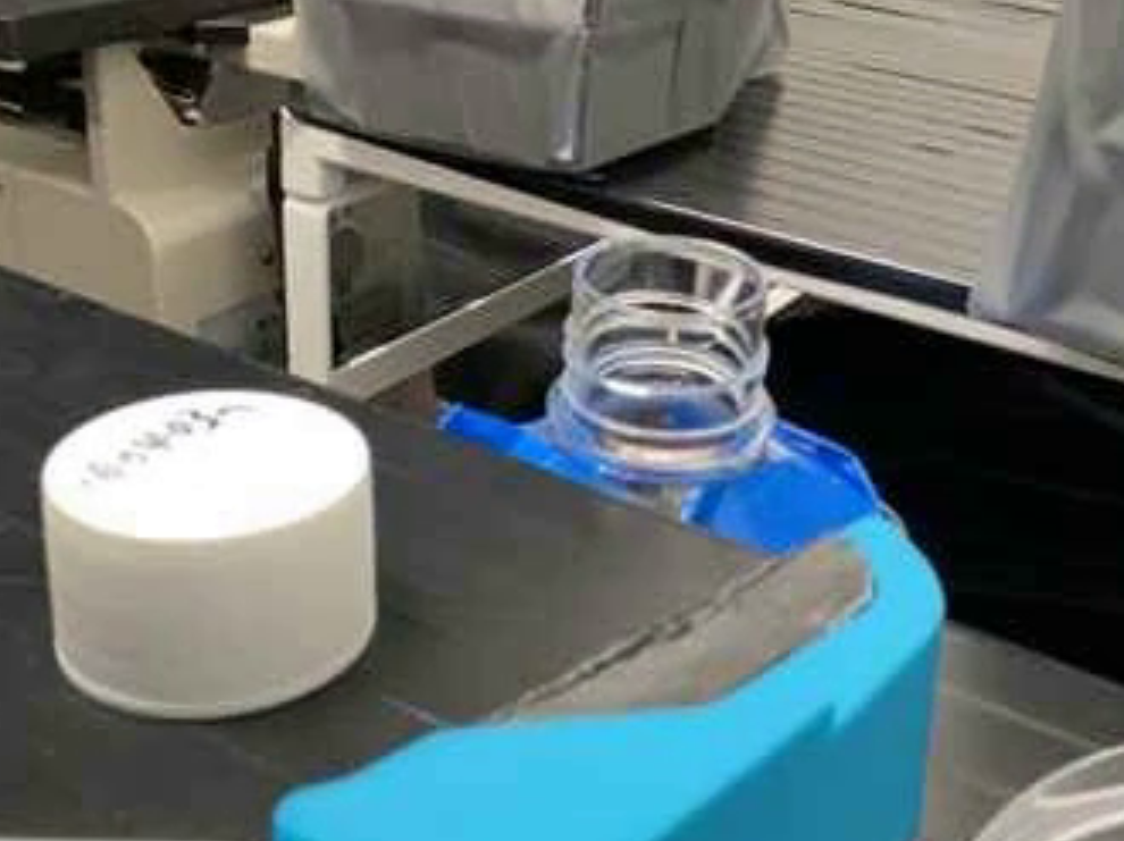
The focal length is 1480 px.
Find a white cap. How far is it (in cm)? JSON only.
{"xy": [209, 512], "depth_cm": 17.1}
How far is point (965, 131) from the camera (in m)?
0.448
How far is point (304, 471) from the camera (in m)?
0.181
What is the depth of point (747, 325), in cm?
25.8
